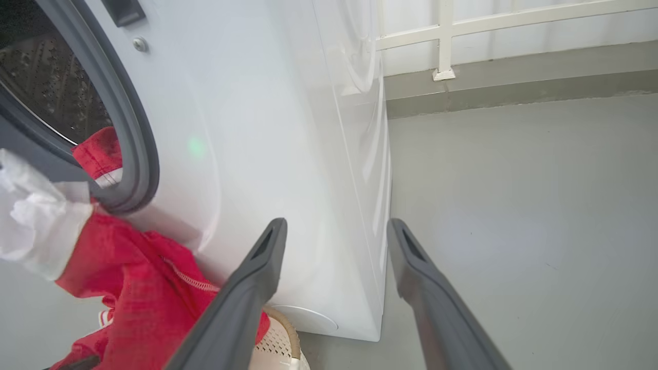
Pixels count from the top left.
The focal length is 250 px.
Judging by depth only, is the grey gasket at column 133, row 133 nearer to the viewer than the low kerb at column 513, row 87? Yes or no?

yes

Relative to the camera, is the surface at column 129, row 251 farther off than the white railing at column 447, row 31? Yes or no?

no

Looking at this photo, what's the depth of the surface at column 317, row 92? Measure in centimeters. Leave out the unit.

15.0

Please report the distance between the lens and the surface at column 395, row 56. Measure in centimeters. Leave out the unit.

100.5

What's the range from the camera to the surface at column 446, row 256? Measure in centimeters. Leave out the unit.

49.9

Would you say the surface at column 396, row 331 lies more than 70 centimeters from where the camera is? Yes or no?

no

